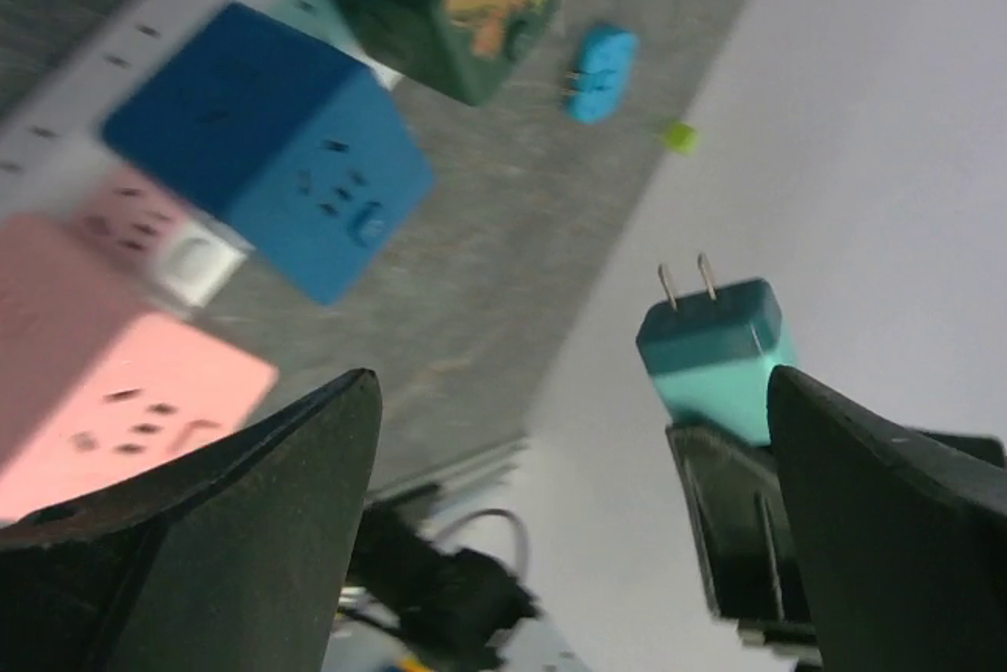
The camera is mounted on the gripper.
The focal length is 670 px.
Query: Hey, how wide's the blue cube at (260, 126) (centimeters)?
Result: 5.6 cm.
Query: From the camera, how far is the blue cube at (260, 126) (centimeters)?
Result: 17.8 cm.
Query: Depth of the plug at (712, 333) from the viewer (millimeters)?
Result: 191 mm.
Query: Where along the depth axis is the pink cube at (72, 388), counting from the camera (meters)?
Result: 0.156 m.
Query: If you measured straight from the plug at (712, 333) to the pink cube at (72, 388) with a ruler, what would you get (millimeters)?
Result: 161 mm.
